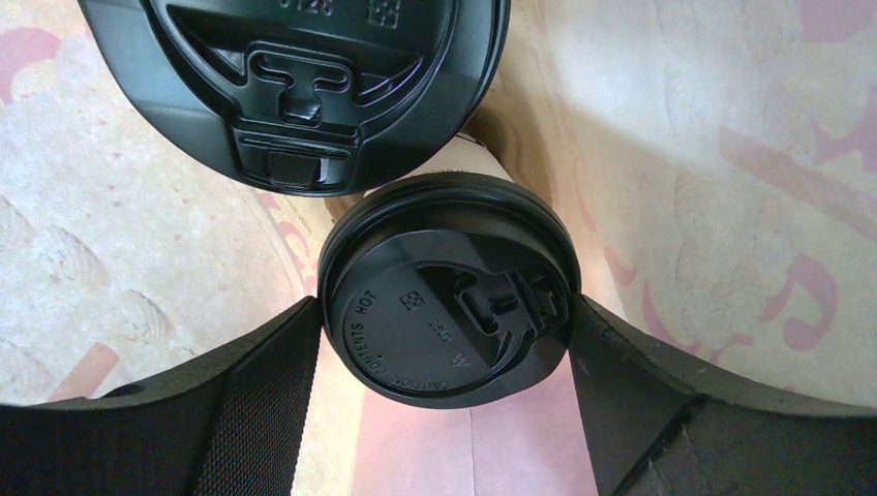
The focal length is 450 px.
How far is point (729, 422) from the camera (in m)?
0.063
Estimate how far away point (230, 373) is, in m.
0.083
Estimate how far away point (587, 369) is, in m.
0.124
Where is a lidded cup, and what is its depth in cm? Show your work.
Pixel: (415, 331)
Opposite edges: (323, 310), (577, 268)
Size in pixels = √((577 - 323)² + (310 - 268)²) = 257 px
True size ≈ 7.8 cm
Depth = focal length × true size / size in pixels = 450 × 7.8 / 257 = 13.7 cm
